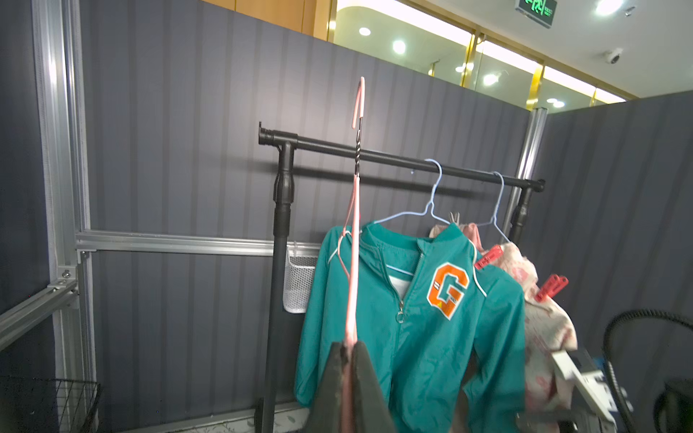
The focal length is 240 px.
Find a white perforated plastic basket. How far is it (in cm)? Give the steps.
Position in the image: (299, 271)
Edges: (289, 312), (302, 253)
Size in the image = √((302 − 289)² + (312 − 253)²) = 60 px
Real size ≈ 14.0 cm
Depth = focal length × real size ÷ size in the image = 240 × 14.0 ÷ 60 = 56.0 cm
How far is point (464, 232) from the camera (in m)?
0.60
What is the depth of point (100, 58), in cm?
45.3
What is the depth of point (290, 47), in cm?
54.6
